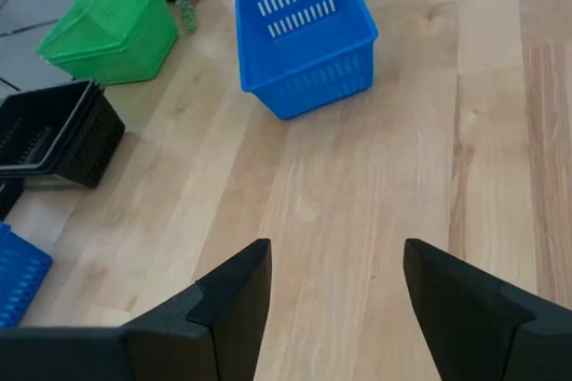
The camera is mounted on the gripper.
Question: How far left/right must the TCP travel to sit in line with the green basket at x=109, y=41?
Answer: The TCP must translate sideways to align with the green basket at x=109, y=41, by 9.3 in left.

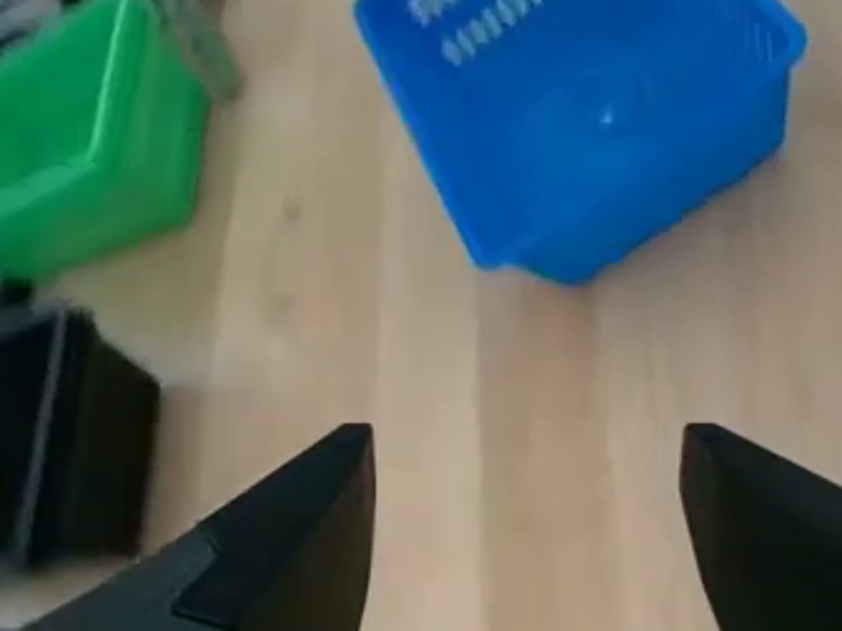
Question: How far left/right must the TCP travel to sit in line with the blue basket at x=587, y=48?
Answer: The TCP must translate sideways to align with the blue basket at x=587, y=48, by 1.5 in right.

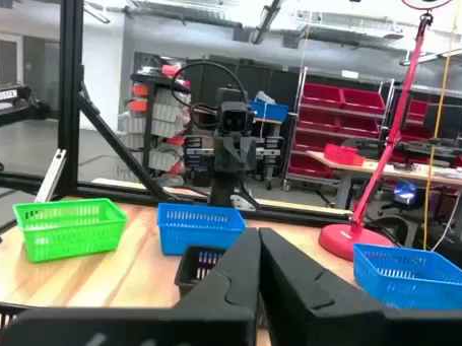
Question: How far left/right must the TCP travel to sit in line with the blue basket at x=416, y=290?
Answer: The TCP must translate sideways to align with the blue basket at x=416, y=290, by 10.0 in right.

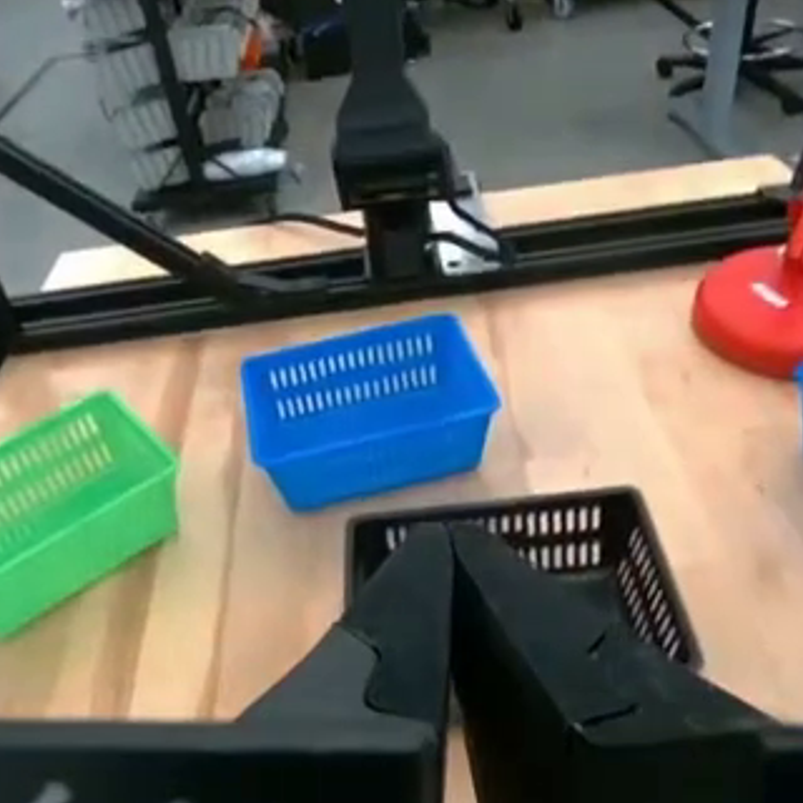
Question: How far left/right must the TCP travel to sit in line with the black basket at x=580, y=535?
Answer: The TCP must translate sideways to align with the black basket at x=580, y=535, by 4.1 in right.

